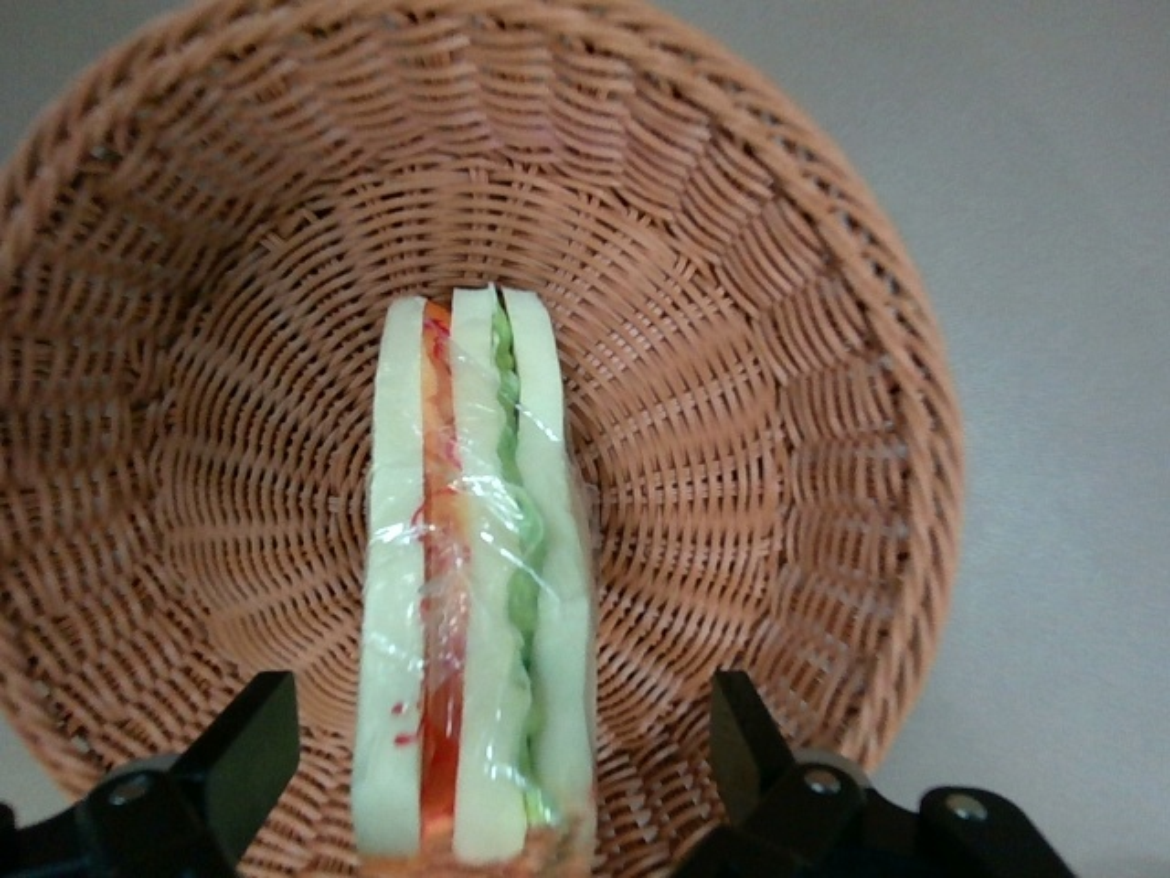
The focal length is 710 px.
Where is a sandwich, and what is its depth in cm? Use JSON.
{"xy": [472, 739], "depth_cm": 13.2}
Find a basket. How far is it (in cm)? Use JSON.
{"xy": [269, 169], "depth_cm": 21.1}
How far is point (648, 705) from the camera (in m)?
0.25
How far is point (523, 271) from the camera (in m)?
0.22
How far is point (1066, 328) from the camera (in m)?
0.23
